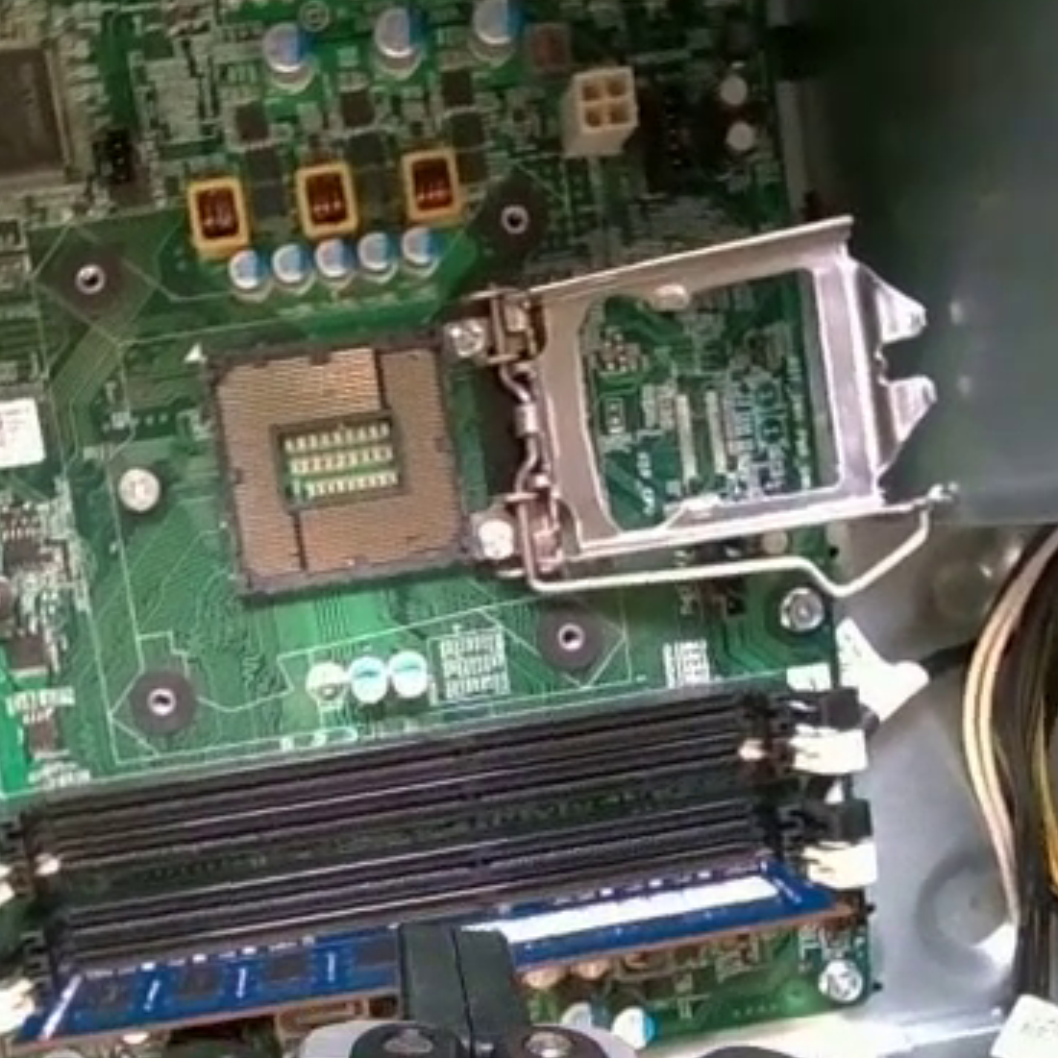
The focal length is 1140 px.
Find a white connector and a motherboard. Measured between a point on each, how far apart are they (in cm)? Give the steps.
White connector: pixel (603, 93), depth: about 18.7 cm
Motherboard: pixel (7, 621), depth: about 20.3 cm
Gap across the image: about 13.5 cm
Depth gap = 20.3 - 18.7 = 1.6 cm
Straight-line distance = sqrt(gap across the image^2 + depth gap^2) = sqrt(13.5^2 + 1.6^2) = 13.6 cm
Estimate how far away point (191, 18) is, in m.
0.194
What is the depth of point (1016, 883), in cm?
22.0
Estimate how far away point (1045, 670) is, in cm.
21.0
